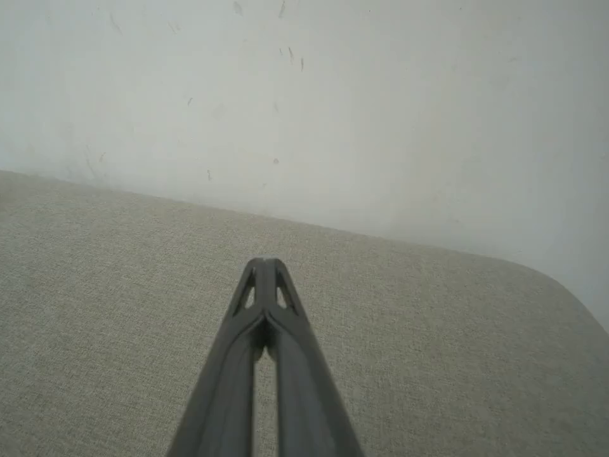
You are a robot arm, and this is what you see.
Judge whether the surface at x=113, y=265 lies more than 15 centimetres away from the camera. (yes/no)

yes

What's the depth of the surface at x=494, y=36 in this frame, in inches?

15.9 inches

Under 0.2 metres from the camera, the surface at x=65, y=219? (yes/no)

no

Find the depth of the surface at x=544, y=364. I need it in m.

0.307 metres

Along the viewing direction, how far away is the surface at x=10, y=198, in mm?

388 millimetres

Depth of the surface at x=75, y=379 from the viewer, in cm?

20.4 centimetres

